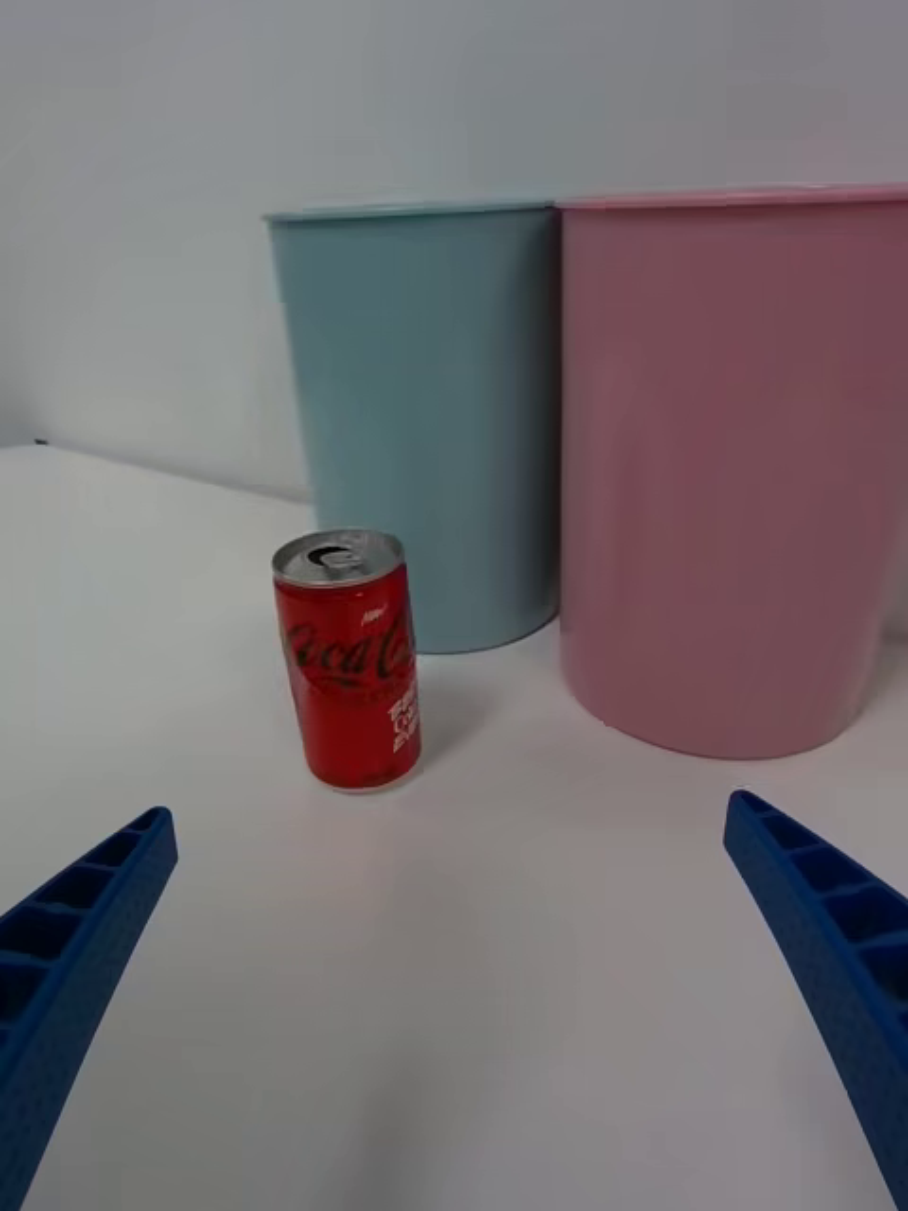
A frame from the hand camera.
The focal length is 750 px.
1. What does the can located at (345, 615) measure lengthwise? Measure in centimetres. Round it. Format: JSON
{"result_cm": 11}
2. The can located at (345, 615): how wide? Measure in centimetres. Round it. Format: JSON
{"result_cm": 5}
3. Which of the light blue bin located at (426, 381) and the pink bin located at (736, 426) is the camera farther from? Format: JSON
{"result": "light blue bin"}
4. What distance separates the can located at (345, 615) from the camera? Measure in centimetres. Round it. Format: JSON
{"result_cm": 28}
